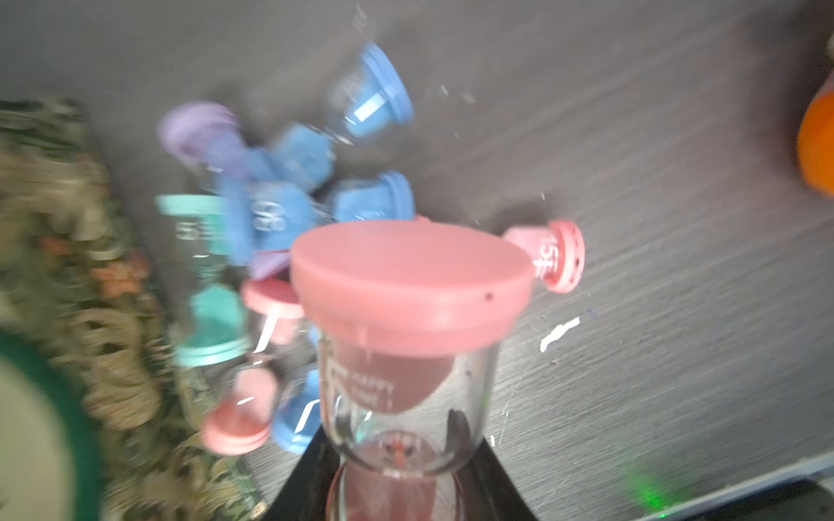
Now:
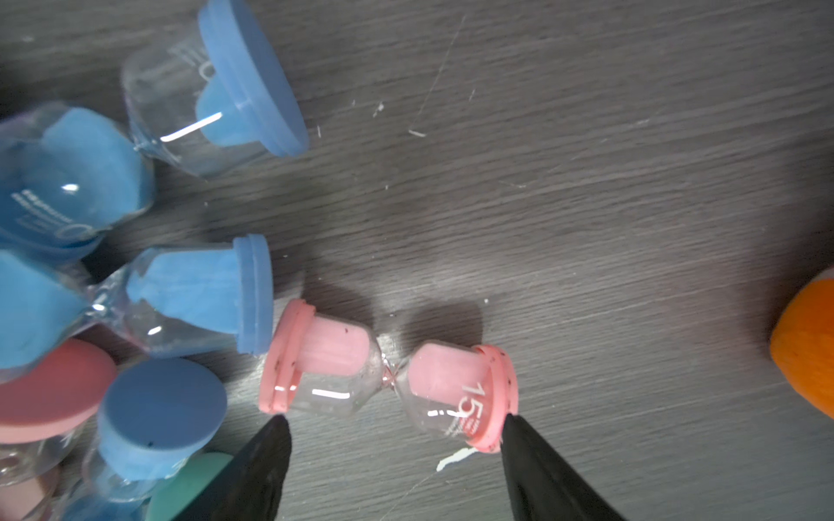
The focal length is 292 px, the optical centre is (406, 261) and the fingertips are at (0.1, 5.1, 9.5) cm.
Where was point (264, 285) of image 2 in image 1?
[405, 205]
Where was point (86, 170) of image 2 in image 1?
[309, 150]
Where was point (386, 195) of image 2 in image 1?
[458, 141]
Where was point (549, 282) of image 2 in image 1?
[586, 172]
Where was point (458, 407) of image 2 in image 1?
[540, 253]
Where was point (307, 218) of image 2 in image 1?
[415, 168]
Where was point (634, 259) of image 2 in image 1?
[648, 138]
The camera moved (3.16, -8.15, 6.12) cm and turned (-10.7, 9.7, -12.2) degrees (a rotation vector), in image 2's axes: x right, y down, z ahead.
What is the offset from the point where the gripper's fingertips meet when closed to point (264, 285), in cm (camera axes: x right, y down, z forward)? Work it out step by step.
Match in image 1: (405, 205)
Lens distortion: small
Without the rotation = (405, 205) rotated by (10.7, -9.7, 12.2) degrees = (373, 141)
Disparity in y = 141 - 285 = -144 px
Pixels from centre = 141 - 261 = -120 px
Depth = (focal length * move down - pixels from centre * move ahead) / disparity = (292 * (-8.15) - (-120) * 6.12) / (-144) = (-2379.8 - (-734.4)) / (-144) = -1645.4 / (-144) = 11.4 cm
Right of the camera = (x - centre x) * depth / focal length = (264 - 406) * 11.4 / 292 = -5.5 cm
Down from the camera = (y - centre y) * depth / focal length = (285 - 261) * 11.4 / 292 = 0.9 cm
From the fingertips = (right, down, depth) - fingertips = (-5.5, 0.9, 11.4) - (0.1, 5.1, 9.5) = (-5.6, -4.2, 1.9) cm
Between the fingers? no
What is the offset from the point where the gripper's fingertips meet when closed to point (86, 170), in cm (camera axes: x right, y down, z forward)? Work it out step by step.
Match in image 1: (309, 150)
Lens distortion: small
Without the rotation = (309, 150) rotated by (10.7, -9.7, 12.2) degrees = (274, 43)
Disparity in x = 274 - 86 = 188 px
Pixels from centre = 274 - 406 = -132 px
Depth = (focal length * move right - pixels from centre * move ahead) / disparity = (292 * 3.16 - (-132) * 6.12) / 188 = (922.72 - (-807.84)) / 188 = 1730.56 / 188 = 9.2 cm
Right of the camera ~ -10.1 cm
Down from the camera ~ -2.7 cm
From the fingertips = (right, down, depth) - fingertips = (-10.1, -2.7, 9.2) - (0.1, 5.1, 9.5) = (-10.2, -7.8, -0.3) cm
Between the fingers? no
